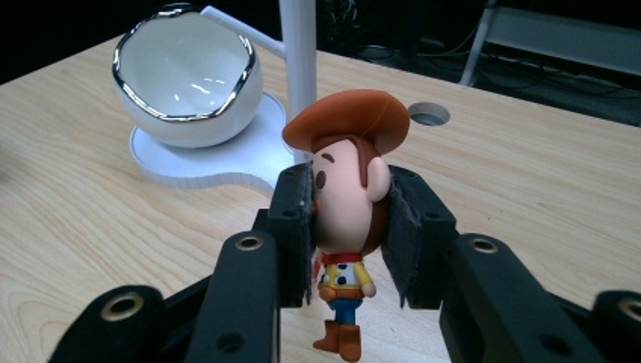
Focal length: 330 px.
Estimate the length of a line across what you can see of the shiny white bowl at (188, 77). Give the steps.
Real span ≈ 13.4 cm
Opposite edges: (121, 39), (249, 119)
Span in pixels = √((249 − 121)² + (119 − 39)²) = 151 px
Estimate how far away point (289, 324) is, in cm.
22.2
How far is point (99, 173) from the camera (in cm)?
33.3
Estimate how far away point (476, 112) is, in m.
0.387
